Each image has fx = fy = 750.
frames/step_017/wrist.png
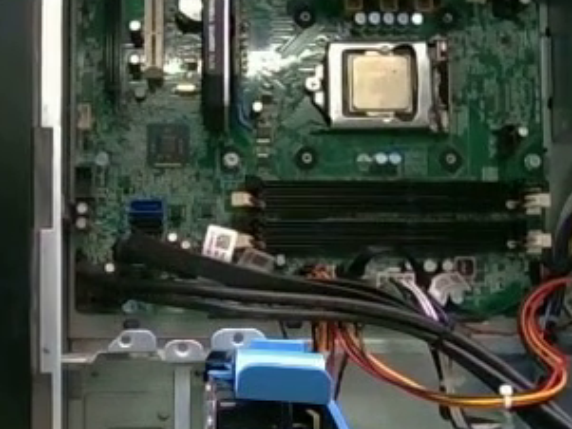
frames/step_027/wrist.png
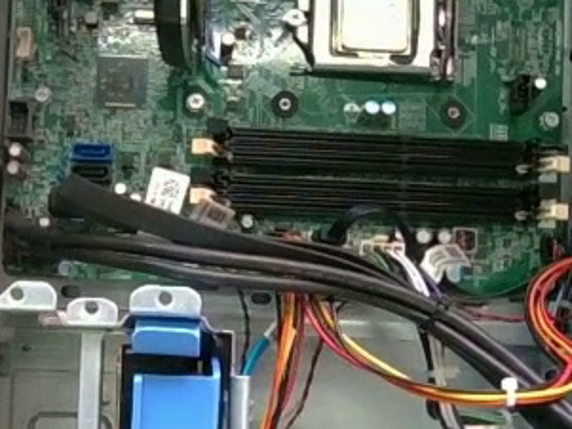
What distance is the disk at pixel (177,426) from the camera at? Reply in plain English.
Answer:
The camera is separated from the disk at pixel (177,426) by 17.8 cm.
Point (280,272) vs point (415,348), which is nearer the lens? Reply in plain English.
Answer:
Looking at point (280,272) and point (415,348), the camera sits closer to point (280,272).
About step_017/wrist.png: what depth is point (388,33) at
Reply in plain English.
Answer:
The range from the camera to point (388,33) is 41.1 cm.
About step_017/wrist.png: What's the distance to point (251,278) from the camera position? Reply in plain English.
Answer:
Relative to the camera, point (251,278) sits at a depth of 31.2 cm.
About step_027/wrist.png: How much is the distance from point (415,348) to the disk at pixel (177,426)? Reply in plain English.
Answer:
In the real scene, point (415,348) and the disk at pixel (177,426) are separated by 19.2 cm, point to point.
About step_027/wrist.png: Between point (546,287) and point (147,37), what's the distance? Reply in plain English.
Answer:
Between point (546,287) and point (147,37), the distance is 20.0 cm.
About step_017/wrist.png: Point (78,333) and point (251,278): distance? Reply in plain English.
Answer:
As the crow flies, point (78,333) to point (251,278) is 11.4 cm.
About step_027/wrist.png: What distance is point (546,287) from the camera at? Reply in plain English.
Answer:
In camera coordinates, point (546,287) has a depth of 31.3 cm.
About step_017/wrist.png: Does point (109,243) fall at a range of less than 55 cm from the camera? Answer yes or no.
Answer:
yes
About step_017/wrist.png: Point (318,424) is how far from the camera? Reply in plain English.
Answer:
The depth of point (318,424) is 13.5 cm.
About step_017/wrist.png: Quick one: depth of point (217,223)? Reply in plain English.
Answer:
The camera sees point (217,223) at a depth of 38.3 cm.
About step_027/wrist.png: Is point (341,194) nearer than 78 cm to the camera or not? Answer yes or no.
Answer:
yes
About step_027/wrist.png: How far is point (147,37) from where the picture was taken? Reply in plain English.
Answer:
The distance between the camera and point (147,37) comes out to 34.0 cm.
